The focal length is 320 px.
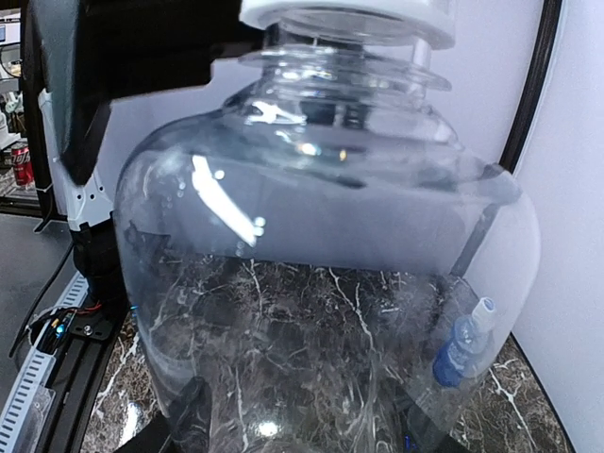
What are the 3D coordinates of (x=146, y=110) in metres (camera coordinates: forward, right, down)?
(0.531, -0.270, -0.215)

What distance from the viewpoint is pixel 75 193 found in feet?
1.188

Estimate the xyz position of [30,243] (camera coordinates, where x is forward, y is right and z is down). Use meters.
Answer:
(0.520, -0.546, 0.035)

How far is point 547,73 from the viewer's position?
48.0cm

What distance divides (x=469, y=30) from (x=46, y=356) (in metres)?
0.894

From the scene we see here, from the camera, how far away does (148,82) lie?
136 mm

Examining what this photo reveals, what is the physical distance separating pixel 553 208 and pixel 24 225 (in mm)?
1120

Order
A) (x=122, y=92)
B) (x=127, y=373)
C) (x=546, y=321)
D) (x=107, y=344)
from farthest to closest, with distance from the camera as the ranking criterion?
(x=546, y=321) → (x=107, y=344) → (x=127, y=373) → (x=122, y=92)

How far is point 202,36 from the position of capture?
0.133m

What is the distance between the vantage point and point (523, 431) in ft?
1.114

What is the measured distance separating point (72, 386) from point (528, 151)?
2.986 ft

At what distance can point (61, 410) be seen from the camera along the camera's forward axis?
0.287 m

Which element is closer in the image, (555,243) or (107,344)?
(107,344)

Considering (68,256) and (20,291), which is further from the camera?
(68,256)

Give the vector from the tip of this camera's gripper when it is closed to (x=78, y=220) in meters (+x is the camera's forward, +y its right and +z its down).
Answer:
(0.271, -0.284, -0.061)

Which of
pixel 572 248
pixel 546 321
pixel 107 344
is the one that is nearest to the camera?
pixel 107 344

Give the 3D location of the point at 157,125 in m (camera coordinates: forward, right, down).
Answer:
(0.547, -0.253, -0.190)

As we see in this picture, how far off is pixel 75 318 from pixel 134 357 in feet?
0.396

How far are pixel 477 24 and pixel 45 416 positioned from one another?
93.0cm

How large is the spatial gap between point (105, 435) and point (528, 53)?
3.194 feet

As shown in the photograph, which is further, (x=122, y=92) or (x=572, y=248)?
(x=572, y=248)

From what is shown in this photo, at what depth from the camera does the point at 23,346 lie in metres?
0.338

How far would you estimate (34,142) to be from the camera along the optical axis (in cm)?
50.0

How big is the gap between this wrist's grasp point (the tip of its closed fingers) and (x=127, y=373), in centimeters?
37.7

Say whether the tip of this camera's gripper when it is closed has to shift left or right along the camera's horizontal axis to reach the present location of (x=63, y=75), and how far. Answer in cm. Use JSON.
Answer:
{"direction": "left", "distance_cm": 7.2}

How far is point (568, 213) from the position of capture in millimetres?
444

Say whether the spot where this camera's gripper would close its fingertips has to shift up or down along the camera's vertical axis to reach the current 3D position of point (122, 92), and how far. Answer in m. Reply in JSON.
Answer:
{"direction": "up", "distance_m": 0.116}
